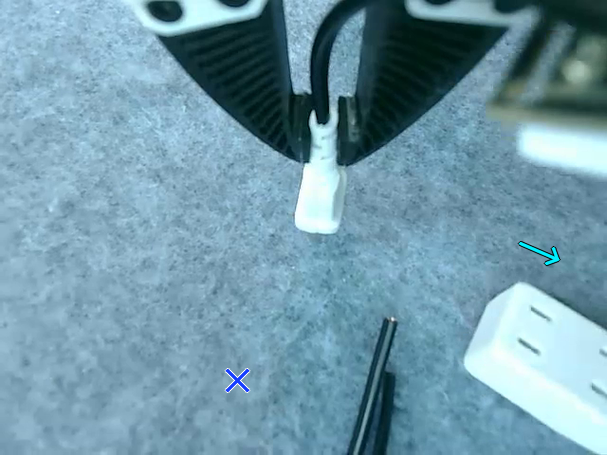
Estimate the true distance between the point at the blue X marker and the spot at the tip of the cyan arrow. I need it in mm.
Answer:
120 millimetres.
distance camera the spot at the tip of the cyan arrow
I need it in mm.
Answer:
154 millimetres.
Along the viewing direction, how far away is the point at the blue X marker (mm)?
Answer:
141 millimetres.
